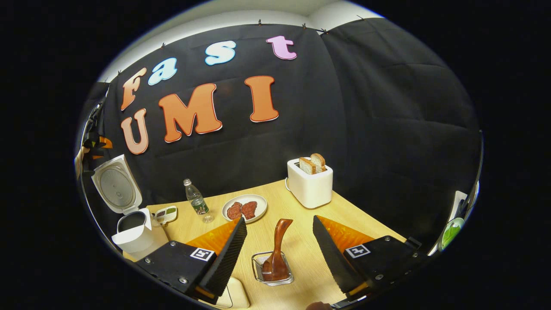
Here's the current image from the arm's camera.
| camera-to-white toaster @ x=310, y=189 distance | 43.7 cm. |
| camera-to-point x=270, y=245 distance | 33.3 cm. |
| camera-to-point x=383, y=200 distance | 60.5 cm. |
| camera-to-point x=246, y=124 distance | 67.0 cm. |
